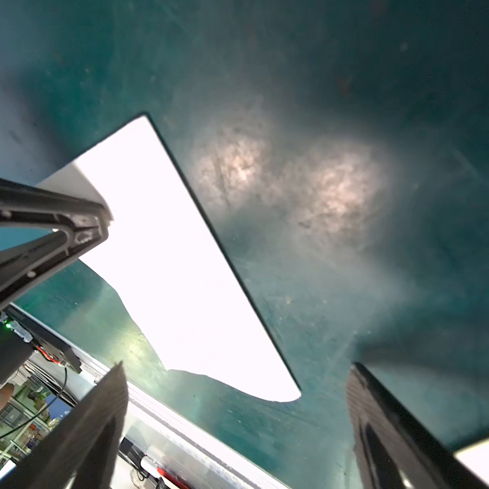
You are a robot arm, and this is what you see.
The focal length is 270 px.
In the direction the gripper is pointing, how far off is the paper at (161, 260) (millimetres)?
Approximately 43 mm

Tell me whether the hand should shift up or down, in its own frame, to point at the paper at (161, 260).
Up

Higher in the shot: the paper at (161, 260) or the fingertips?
The paper at (161, 260)

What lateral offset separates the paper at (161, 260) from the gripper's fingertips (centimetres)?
Left 3.3 cm

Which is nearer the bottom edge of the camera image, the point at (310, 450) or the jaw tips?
The point at (310, 450)

